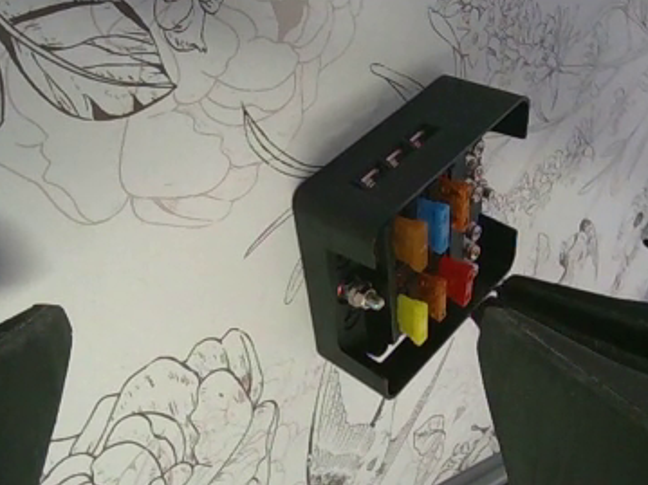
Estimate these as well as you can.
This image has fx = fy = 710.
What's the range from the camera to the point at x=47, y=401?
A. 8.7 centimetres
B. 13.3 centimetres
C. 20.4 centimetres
B
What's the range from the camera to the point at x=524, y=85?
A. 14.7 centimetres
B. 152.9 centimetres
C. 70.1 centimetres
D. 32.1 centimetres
D
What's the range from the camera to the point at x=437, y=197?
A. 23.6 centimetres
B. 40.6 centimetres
A
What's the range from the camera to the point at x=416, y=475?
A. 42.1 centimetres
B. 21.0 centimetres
A
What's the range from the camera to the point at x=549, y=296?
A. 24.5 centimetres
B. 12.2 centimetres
A
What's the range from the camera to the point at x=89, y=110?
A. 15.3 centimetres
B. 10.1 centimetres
A
